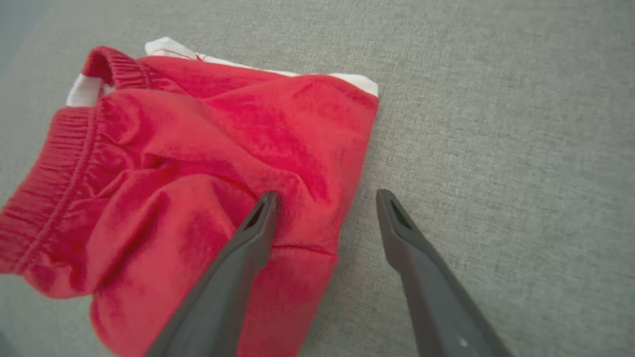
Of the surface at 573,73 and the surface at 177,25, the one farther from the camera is the surface at 177,25.
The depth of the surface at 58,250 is 10cm.
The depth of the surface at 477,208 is 11cm.
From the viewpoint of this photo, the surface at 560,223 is 10cm away.
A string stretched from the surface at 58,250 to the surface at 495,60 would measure 23cm.
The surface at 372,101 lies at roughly 12cm from the camera.
